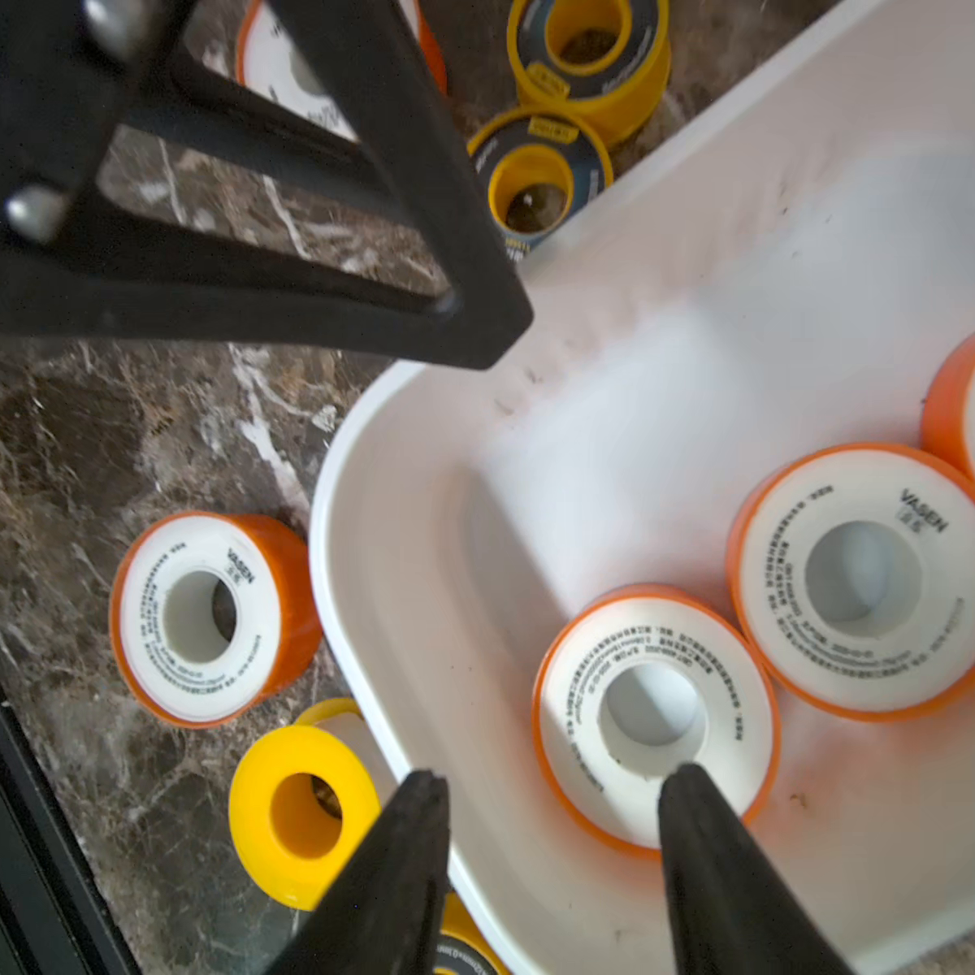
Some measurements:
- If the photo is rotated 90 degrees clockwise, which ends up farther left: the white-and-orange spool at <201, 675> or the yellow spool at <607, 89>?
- The white-and-orange spool.
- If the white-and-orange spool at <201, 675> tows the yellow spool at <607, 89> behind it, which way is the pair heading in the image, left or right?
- Left.
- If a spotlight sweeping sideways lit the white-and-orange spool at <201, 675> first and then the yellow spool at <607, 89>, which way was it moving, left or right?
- Right.
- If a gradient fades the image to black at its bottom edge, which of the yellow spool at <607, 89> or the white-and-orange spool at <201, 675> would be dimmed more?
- The white-and-orange spool.
